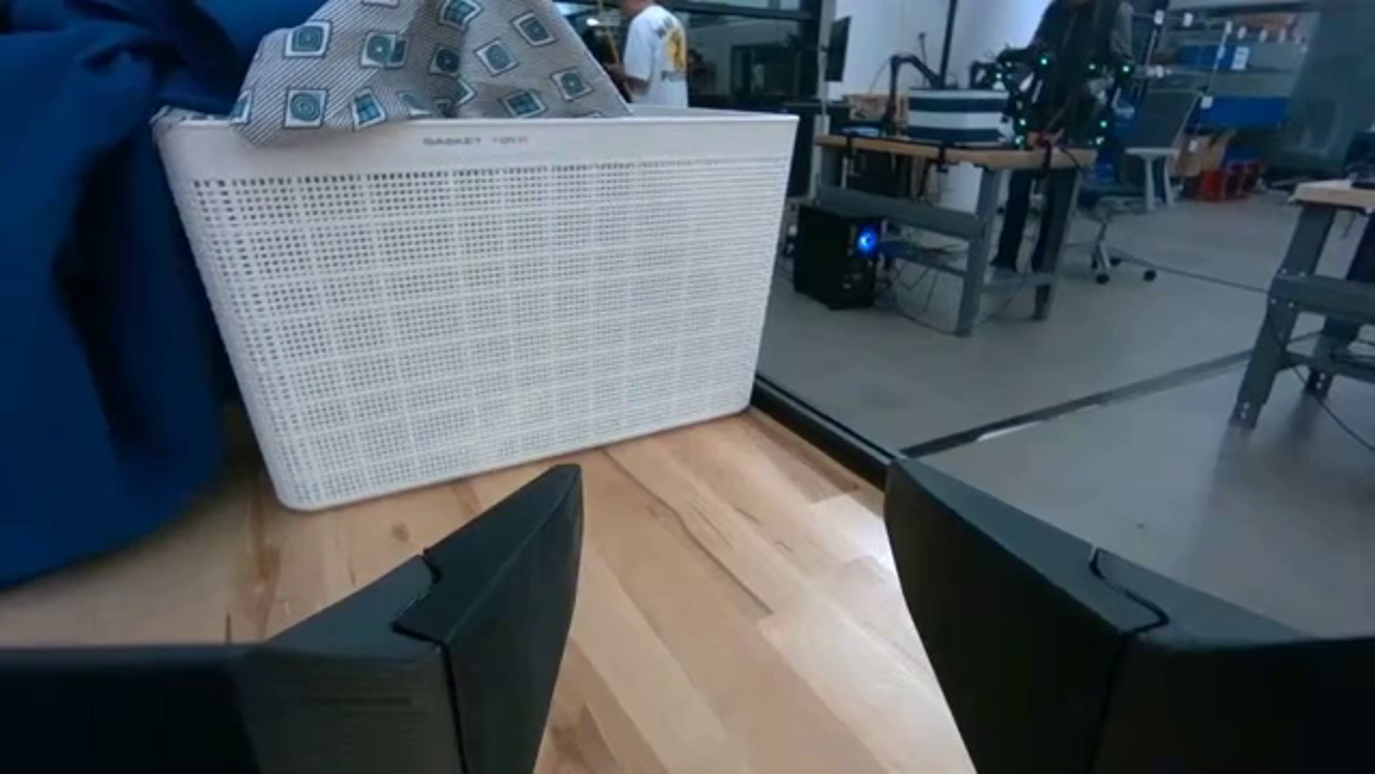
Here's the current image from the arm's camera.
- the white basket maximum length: 32.8 cm.
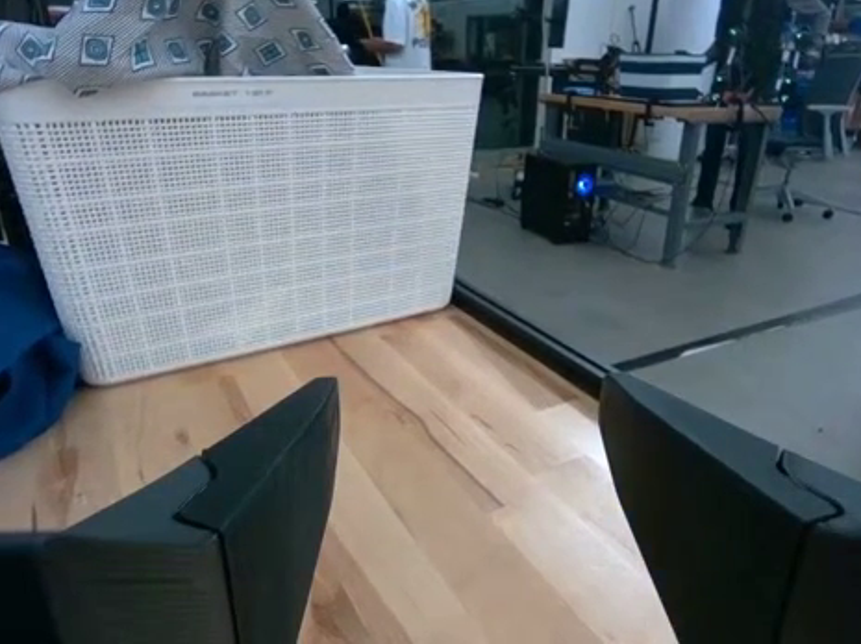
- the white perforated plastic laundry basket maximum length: 33.5 cm.
